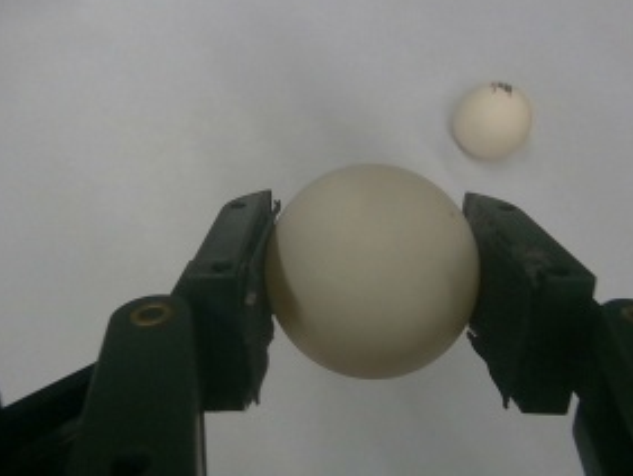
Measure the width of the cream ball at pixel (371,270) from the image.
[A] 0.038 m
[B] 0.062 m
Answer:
[A]
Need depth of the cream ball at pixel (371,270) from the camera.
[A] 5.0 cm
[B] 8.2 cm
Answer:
[B]
